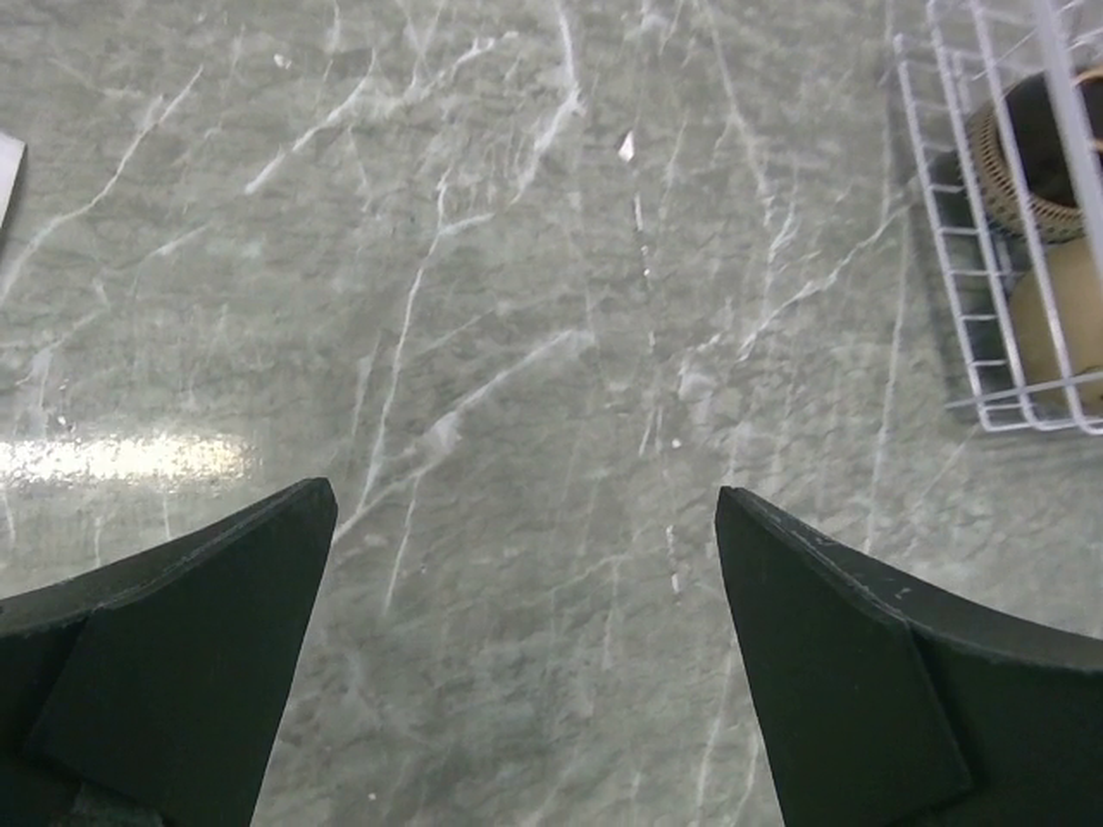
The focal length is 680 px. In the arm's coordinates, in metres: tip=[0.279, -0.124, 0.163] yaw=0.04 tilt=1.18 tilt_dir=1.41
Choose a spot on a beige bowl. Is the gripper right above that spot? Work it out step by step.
Beige bowl: pixel (1078, 293)
Going straight down, the gripper lands at: (383, 540)
Offset right in the image ≈ 0.359 m
Offset up in the image ≈ 0.146 m
Image right, in the arm's axes = (cos(yaw), sin(yaw)) = (cos(0.04), sin(0.04)) = (0.999, 0.040)
Image up, in the arm's axes = (-sin(yaw), cos(yaw)) = (-0.040, 0.999)
Move = offset right · image right + offset up · image up = 0.359 · (0.999, 0.040) + 0.146 · (-0.040, 0.999) = (0.353, 0.160) m
Target = tip + move = (0.279, -0.124) + (0.353, 0.160) = (0.632, 0.036) m
Distance to move = √(0.353² + 0.160²) = 0.388 m
Lined up (within 0.02 m)? 0.388 ≥ 0.02, so no
